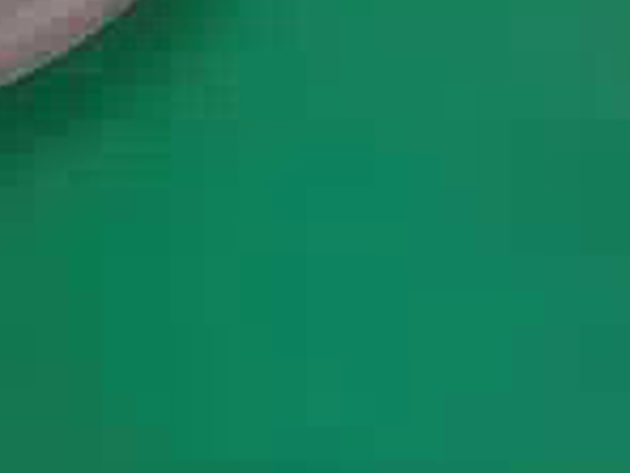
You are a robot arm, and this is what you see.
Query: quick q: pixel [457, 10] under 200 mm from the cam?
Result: No
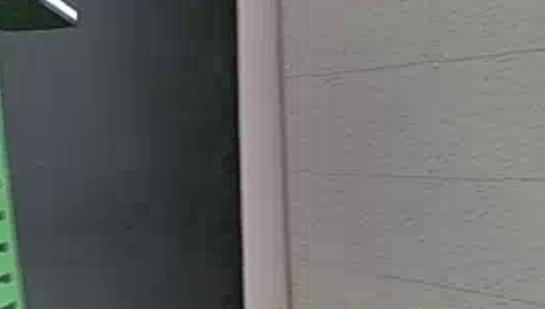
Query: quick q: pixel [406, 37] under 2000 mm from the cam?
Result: Yes
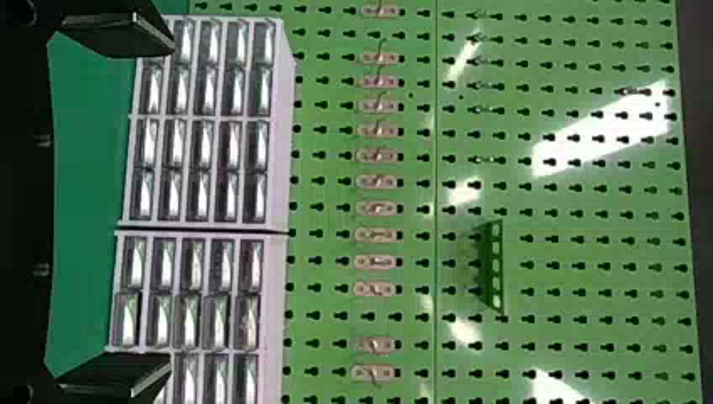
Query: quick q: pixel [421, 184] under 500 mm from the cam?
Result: No
